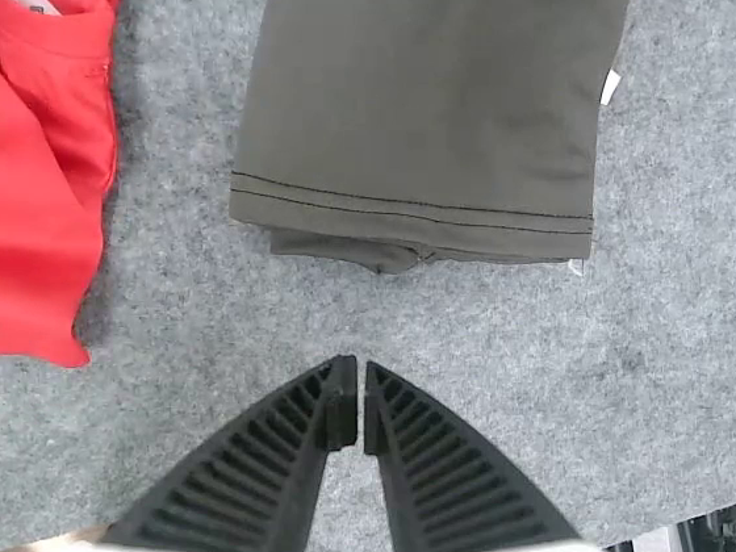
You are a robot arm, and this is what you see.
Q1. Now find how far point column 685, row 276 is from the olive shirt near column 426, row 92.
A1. Around 17.3 cm.

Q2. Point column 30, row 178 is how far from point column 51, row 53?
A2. Around 4.8 cm.

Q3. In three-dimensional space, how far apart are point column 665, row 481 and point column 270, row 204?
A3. Around 26.3 cm.

